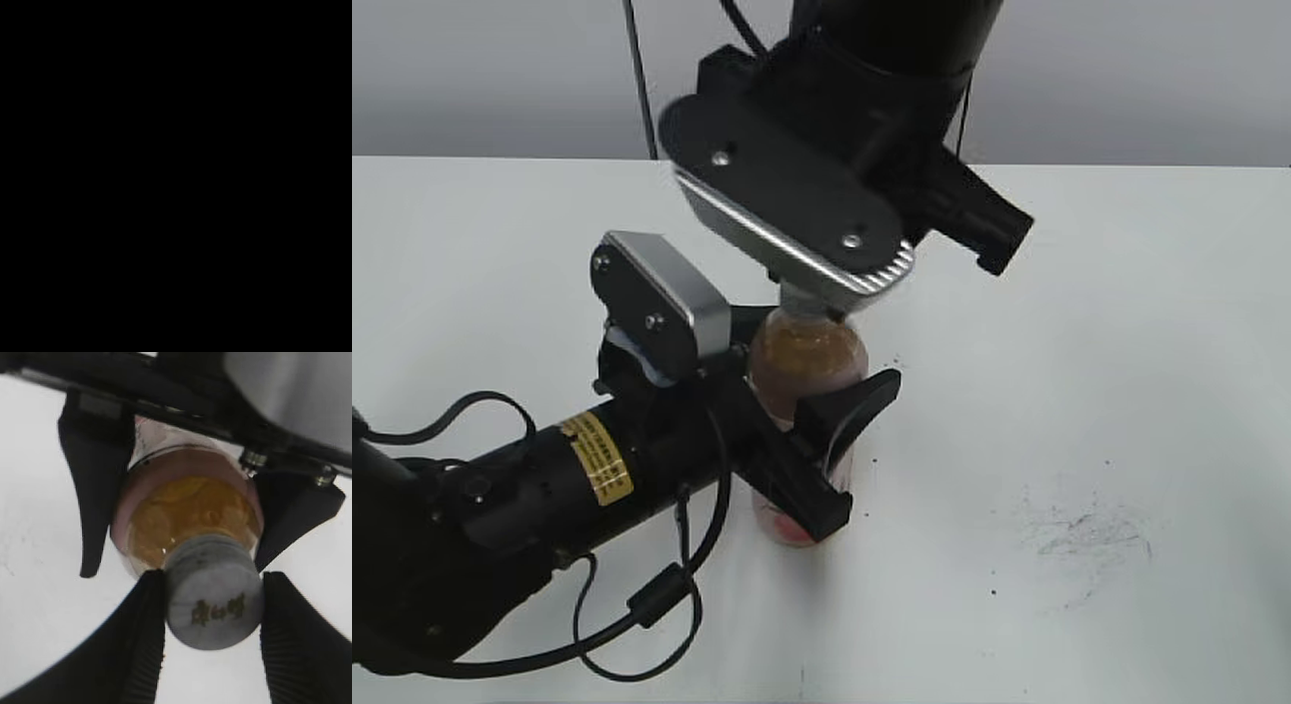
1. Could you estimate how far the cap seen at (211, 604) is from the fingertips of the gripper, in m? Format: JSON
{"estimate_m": 0.026}
